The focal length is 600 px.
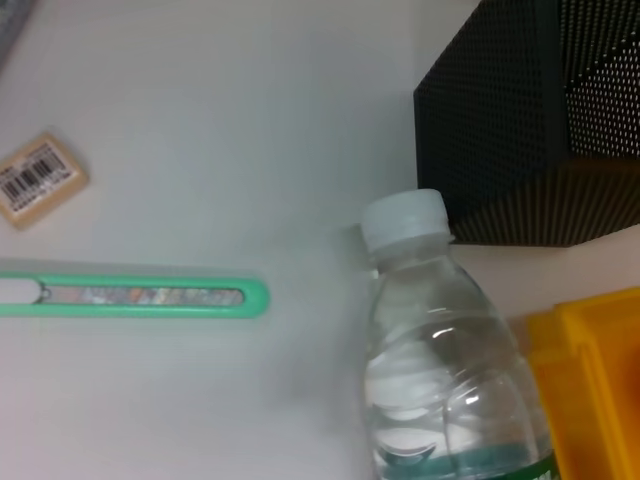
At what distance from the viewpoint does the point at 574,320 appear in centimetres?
19.7

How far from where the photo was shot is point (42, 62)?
23.9 cm

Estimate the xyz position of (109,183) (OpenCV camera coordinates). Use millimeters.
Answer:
(-83, -22, 234)

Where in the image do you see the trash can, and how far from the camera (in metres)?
(591, 379), 0.193 metres

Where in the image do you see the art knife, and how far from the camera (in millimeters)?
[130, 297], 221 millimeters

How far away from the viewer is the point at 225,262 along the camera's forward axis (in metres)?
0.24

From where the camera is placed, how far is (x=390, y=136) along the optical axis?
0.861ft

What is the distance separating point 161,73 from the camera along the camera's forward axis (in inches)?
9.76

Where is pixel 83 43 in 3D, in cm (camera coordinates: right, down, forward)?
(-9.7, -7.9, 24.4)

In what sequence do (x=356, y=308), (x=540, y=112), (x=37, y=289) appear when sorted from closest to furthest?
(x=540, y=112)
(x=37, y=289)
(x=356, y=308)

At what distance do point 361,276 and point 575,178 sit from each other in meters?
0.10

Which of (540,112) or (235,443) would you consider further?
(235,443)

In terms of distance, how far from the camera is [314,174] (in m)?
0.25

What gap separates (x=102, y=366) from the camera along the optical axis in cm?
21.9

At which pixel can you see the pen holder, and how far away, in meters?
(530, 120), 0.168 meters

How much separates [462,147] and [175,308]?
11.9cm

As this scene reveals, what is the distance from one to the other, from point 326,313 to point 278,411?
41 mm

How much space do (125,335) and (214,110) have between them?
0.10 meters

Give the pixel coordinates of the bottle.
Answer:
(440, 370)

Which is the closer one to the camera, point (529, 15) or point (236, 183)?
point (529, 15)

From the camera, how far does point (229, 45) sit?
25.7 centimetres
